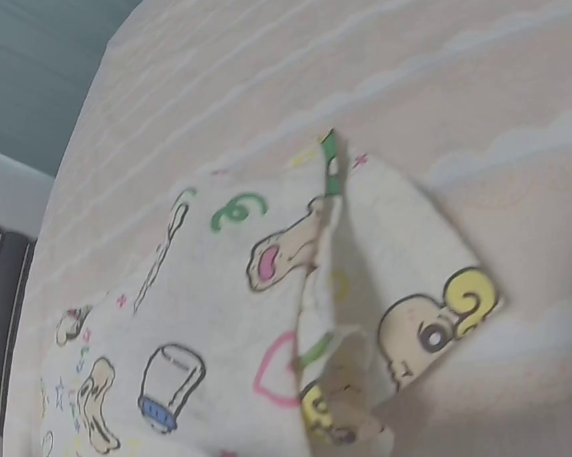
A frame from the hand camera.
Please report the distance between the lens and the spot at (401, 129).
about 17.4cm
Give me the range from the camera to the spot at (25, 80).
about 155.3cm
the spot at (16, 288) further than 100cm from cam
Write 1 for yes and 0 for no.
1
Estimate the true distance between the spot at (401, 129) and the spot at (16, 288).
about 224.9cm
